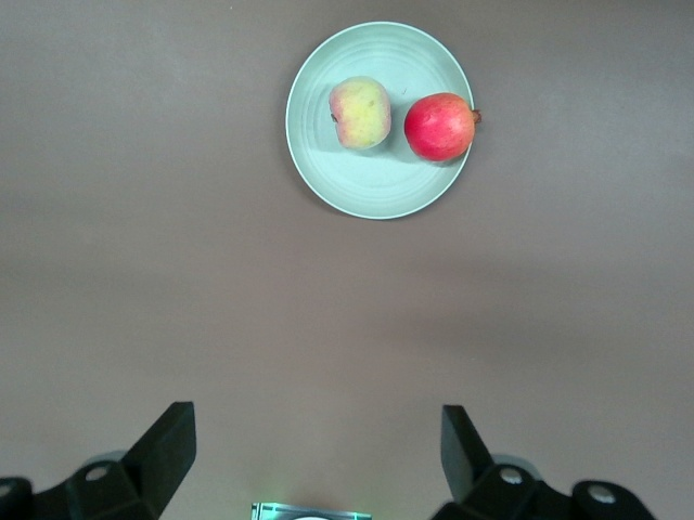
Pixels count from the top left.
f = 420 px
From where the picture was taken, point <505, 450> is about 25.5 inches away.
Checking point <95, 140> against point <660, 426>, the farther from the camera turns out to be point <660, 426>.
Point <501, 263> sits 22.4 inches from the camera.
